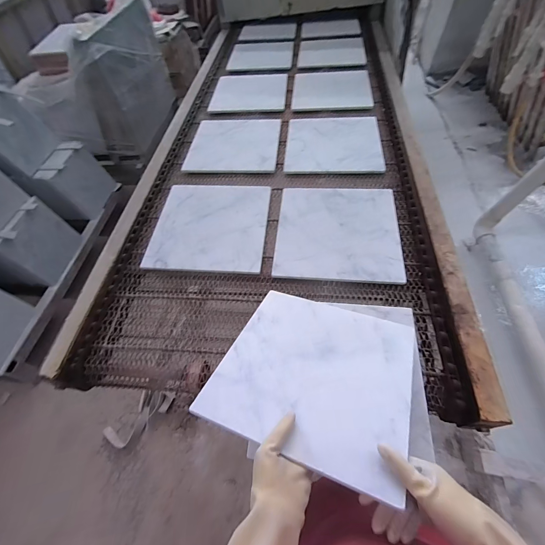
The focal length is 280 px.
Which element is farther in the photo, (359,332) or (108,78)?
(108,78)

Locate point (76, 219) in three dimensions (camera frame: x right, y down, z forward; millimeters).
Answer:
(-1054, -283, 1524)

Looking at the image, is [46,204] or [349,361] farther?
[46,204]

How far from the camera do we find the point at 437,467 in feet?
1.143

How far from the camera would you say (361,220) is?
738 millimetres

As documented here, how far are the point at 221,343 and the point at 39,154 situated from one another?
5.003 ft

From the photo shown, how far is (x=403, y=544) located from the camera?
0.339 m

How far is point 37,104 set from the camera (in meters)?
1.500

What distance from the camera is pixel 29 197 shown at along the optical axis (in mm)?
1287

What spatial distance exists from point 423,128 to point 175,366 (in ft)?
8.582

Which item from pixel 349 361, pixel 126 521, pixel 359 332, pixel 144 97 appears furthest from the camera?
pixel 144 97

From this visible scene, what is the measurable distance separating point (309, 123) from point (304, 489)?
103.8 centimetres

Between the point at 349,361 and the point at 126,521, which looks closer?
the point at 349,361

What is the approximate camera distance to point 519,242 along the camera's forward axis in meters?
1.475

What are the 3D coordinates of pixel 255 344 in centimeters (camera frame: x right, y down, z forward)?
(-3.1, 13.3, 52.3)

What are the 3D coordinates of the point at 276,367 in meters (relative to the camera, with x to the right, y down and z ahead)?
(0.007, 0.162, 0.481)

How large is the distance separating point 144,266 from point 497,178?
203.4cm

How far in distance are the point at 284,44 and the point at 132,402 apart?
1.811m

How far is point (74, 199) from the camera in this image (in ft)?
4.926

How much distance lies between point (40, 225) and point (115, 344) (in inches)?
41.55

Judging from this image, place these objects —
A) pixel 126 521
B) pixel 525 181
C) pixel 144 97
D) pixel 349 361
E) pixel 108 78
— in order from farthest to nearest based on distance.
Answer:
pixel 144 97, pixel 108 78, pixel 525 181, pixel 126 521, pixel 349 361

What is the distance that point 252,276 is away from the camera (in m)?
0.691

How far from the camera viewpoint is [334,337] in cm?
52.8
